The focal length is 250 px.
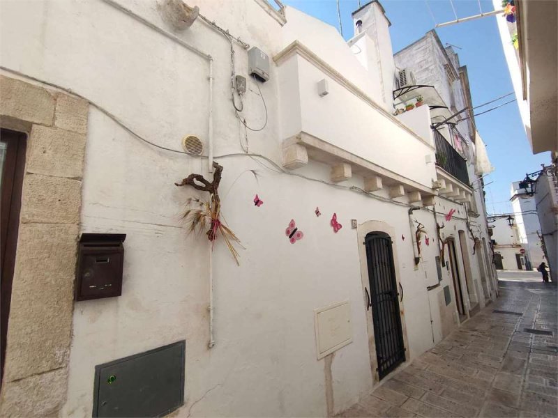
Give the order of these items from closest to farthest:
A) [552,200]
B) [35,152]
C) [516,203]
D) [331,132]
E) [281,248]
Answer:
[35,152] → [281,248] → [331,132] → [552,200] → [516,203]

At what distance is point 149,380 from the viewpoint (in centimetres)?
191

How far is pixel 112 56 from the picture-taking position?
2064 mm

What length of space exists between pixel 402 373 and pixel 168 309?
4.58 meters

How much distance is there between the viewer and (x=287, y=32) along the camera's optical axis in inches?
165

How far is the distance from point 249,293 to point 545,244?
80.6 ft

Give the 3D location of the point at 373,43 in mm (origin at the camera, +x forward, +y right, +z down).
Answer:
(7750, 2883, -5052)

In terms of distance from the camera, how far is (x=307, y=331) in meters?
3.18

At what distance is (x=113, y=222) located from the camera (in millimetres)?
1884

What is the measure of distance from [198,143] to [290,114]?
141 centimetres

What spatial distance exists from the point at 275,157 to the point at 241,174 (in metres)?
0.62

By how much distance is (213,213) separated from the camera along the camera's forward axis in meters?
2.31

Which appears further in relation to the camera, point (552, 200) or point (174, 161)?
point (552, 200)

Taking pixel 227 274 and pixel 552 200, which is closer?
pixel 227 274

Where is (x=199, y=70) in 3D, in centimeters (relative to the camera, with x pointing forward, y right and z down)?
(264, -83, -145)

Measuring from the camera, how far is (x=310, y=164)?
3.69m

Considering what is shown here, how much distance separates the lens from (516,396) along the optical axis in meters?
3.87

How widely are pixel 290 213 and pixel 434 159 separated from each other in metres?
5.54

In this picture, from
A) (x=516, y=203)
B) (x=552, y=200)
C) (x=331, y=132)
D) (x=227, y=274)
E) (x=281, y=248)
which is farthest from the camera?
(x=516, y=203)

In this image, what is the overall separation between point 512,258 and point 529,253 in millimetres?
3152

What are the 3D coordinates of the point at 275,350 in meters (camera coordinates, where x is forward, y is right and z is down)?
(2.79, -0.03, 1.55)

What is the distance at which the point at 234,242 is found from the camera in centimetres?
262

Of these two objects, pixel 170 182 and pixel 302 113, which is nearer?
pixel 170 182
